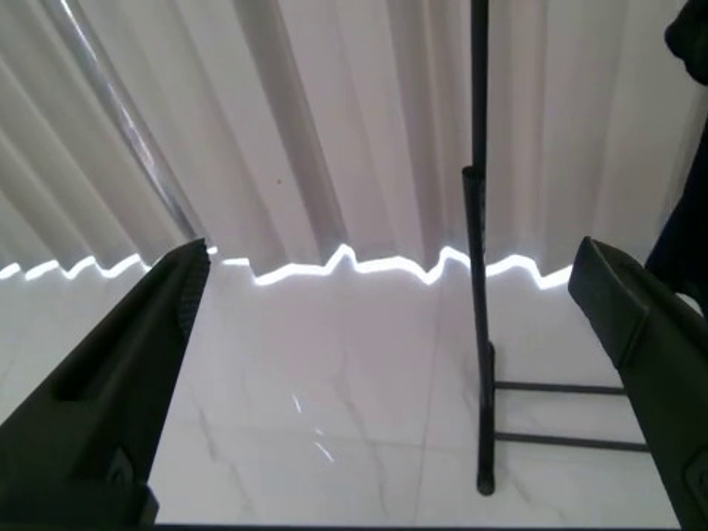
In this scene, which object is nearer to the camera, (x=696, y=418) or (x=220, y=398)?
(x=696, y=418)

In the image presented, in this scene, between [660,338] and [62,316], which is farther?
[62,316]

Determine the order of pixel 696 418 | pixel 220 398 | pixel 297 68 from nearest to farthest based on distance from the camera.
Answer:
pixel 696 418, pixel 297 68, pixel 220 398

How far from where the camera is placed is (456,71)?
1.04 m

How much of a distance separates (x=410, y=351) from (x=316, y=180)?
537 millimetres

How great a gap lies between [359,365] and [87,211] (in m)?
1.06

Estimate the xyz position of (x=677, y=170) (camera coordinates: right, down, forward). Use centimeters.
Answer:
(71.0, -20.9, 104.8)

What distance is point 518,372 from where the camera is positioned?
48.61 inches

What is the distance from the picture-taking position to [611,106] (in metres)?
0.98

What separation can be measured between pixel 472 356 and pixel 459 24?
0.80 meters

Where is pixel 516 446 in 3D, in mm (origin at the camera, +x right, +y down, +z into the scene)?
(379, 422, 1112)

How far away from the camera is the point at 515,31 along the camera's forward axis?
95.0cm

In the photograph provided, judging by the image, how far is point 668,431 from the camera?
0.525 ft

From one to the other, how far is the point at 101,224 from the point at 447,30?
4.290 ft

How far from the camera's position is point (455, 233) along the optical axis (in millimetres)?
1361

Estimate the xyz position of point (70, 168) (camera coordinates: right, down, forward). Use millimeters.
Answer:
(-879, -299, 1467)

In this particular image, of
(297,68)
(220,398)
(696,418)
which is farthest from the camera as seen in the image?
(220,398)

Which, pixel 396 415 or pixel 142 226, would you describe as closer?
pixel 396 415

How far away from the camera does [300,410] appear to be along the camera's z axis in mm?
1284

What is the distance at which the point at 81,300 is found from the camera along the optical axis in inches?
67.08

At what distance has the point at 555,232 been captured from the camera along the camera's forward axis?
4.004 ft

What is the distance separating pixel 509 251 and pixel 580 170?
324 mm

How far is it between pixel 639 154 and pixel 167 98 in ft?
3.66
